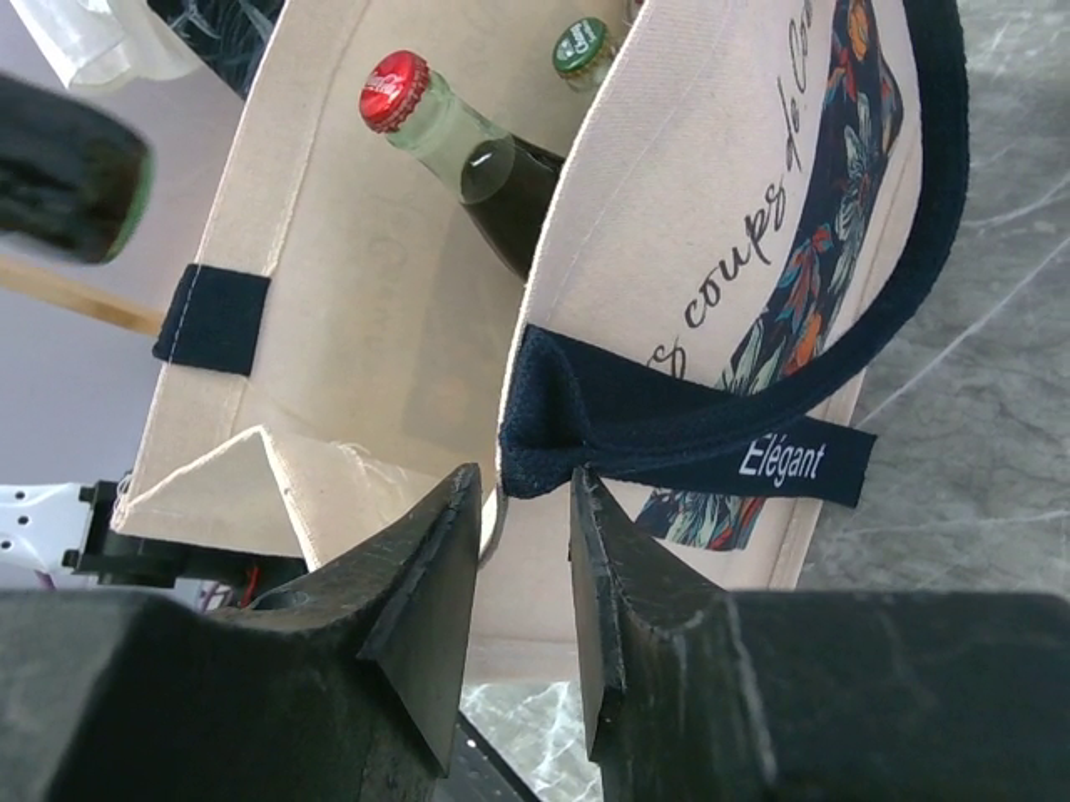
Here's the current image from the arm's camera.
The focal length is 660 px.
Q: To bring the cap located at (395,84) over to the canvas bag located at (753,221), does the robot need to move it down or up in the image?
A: down
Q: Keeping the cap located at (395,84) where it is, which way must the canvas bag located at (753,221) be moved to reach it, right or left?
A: left
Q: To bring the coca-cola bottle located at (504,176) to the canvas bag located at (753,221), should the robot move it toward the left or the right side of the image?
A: right
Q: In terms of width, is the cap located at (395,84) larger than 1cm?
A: yes
